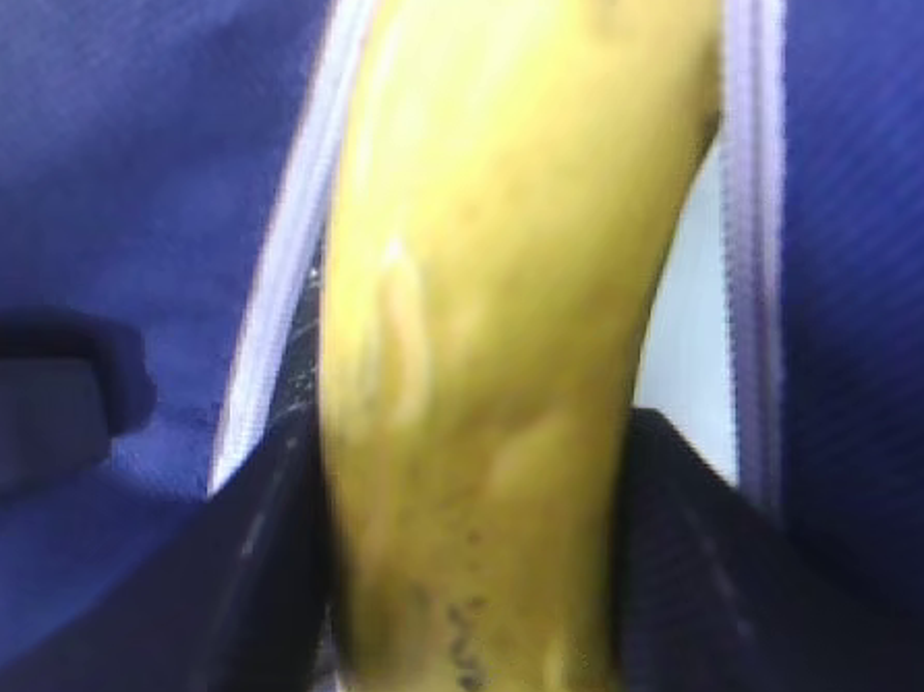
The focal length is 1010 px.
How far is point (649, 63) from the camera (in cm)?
8.2
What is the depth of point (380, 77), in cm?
8.7
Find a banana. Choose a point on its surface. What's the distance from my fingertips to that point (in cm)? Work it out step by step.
Where the fingertips would meet: at (467, 480), depth ≈ 12.1 cm
Banana: at (504, 328), depth ≈ 8.8 cm
Ahead = object depth - fingertip depth = 8.8 - 12.1 = -3.3 cm
Right of the fingertips ≈ 0.4 cm
Down from the fingertips ≈ -2.0 cm
Total distance = √(ahead² + right² + down²) = √((-3.3)² + 0.4² + (-2.0)²) = 3.9 cm
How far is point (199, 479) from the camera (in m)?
0.17
